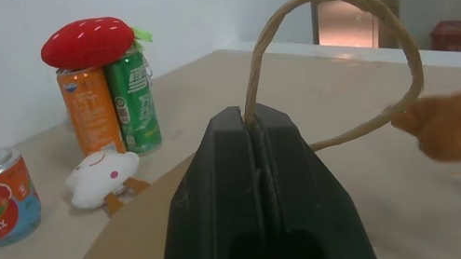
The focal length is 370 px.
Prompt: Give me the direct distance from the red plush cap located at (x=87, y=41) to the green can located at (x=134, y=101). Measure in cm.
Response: 10.2 cm.

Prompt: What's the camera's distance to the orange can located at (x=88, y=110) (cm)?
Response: 46.5 cm.

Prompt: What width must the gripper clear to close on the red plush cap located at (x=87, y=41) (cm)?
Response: 5.9 cm.

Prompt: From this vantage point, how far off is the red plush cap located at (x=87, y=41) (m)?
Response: 0.443 m.

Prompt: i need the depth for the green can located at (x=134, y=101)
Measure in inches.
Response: 19.6 in.

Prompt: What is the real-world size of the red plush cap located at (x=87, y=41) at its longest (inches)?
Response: 4.4 in.

